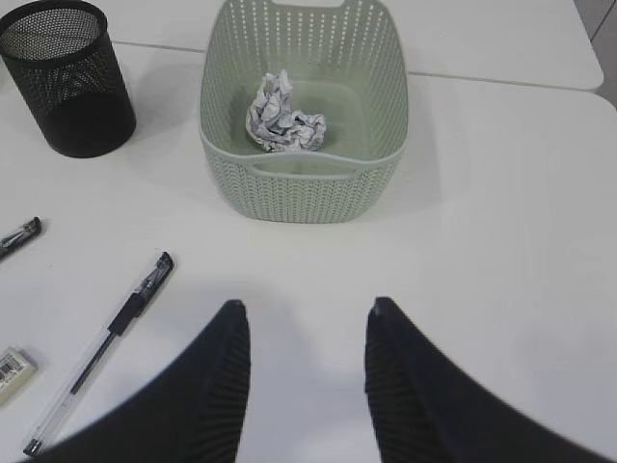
measured depth of the sage-green perforated plastic basket at <300, 188>: 0.331 m.
